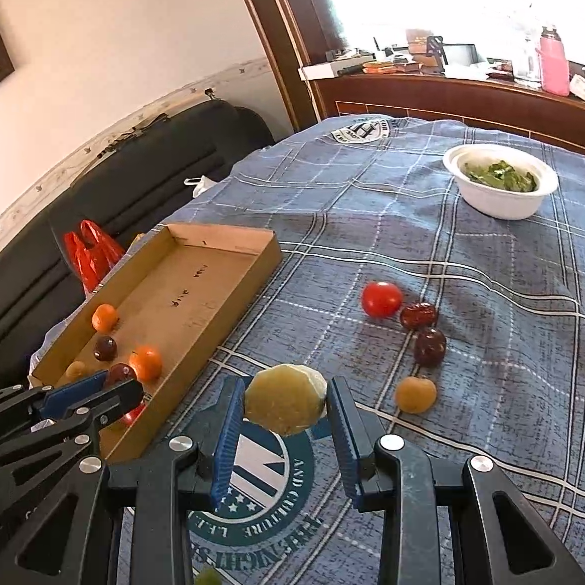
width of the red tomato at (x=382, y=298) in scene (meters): 0.034
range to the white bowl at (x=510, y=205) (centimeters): 25.4
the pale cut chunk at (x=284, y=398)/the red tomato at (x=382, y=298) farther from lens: red tomato
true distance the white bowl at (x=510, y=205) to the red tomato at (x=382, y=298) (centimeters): 19.5
